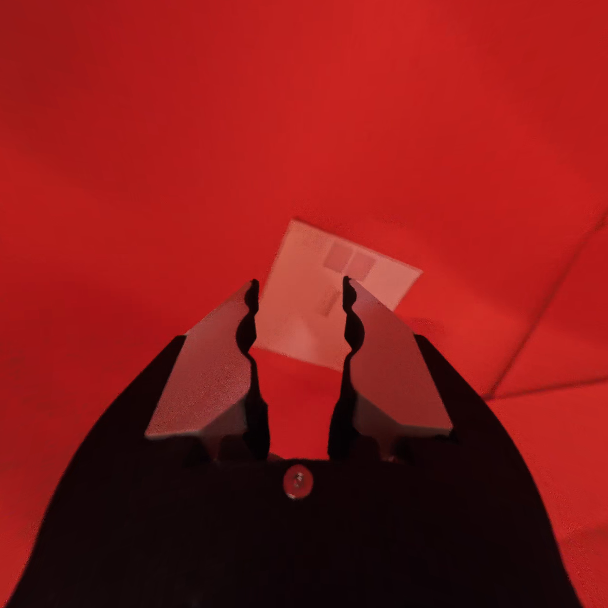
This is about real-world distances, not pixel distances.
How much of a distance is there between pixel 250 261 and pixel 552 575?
20.9 cm

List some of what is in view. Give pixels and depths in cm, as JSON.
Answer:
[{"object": "red fabric enclosure", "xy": [296, 115], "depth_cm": 16.1}, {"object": "pale square card", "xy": [306, 306], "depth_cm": 24.0}]

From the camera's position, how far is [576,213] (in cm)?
18.5

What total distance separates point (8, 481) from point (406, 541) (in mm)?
197

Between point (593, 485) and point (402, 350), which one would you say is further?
point (593, 485)

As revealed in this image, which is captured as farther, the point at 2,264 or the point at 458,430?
the point at 2,264

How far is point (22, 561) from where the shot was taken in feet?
0.384

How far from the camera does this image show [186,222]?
0.649ft

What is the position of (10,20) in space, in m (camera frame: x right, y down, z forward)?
(-0.159, -0.154, 0.139)

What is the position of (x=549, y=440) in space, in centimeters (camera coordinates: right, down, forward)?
(15.6, 8.7, 16.2)

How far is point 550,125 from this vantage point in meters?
0.160

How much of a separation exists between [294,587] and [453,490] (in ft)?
0.109

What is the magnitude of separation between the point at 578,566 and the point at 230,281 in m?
0.280

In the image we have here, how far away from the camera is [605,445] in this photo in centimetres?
14.2

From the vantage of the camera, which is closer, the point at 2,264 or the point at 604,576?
the point at 604,576

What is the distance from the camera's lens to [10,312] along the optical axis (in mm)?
183

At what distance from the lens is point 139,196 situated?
0.188 m

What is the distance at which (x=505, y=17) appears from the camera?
0.137 metres
